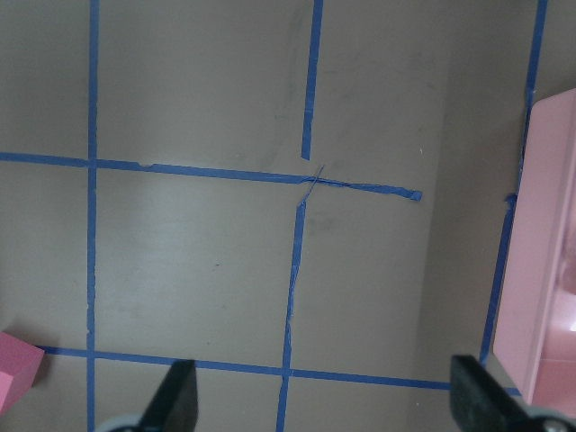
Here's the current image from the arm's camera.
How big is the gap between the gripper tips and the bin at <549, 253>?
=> 12.7 inches
